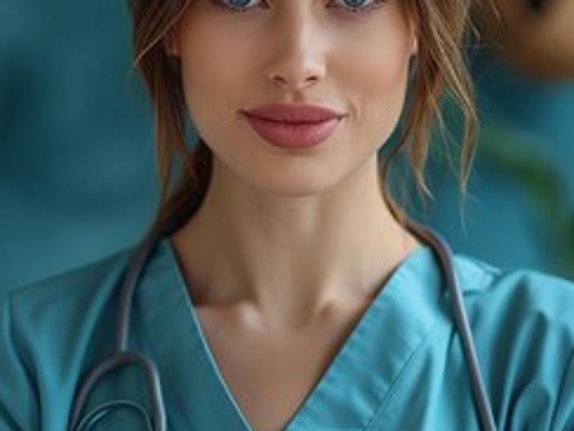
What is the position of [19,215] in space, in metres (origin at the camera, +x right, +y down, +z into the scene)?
(-0.47, 0.00, 3.39)

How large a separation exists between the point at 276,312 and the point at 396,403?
0.44 ft

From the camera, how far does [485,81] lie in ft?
10.9

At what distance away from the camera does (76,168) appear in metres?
3.38

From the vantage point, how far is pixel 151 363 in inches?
57.6

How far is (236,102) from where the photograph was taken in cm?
139

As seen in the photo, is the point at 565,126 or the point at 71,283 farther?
the point at 565,126

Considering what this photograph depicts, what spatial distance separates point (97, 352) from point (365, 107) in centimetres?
30

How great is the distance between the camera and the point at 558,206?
3037mm

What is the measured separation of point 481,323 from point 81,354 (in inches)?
12.3

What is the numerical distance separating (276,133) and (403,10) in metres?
0.13

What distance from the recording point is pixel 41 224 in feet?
11.1

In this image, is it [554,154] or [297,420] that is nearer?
[297,420]

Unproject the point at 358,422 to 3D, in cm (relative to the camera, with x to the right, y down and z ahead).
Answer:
(5, 16, 144)

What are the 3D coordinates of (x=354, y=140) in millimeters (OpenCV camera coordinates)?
(50, -56, 1413)

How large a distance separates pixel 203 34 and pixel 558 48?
1.71 metres

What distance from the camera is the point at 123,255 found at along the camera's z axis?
61.9 inches

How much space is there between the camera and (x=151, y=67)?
4.89 ft

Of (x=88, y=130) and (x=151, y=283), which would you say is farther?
(x=88, y=130)

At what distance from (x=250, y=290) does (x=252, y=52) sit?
0.23 m

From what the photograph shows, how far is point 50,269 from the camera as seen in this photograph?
3381mm
